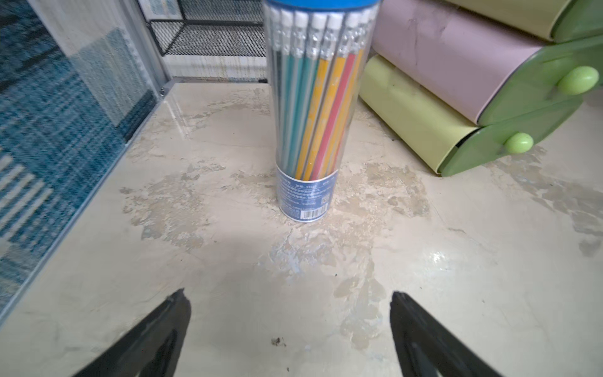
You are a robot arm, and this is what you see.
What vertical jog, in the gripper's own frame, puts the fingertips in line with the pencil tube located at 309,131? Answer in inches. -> Up: 2.0in.
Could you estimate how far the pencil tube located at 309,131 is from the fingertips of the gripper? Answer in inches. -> 4.2in.
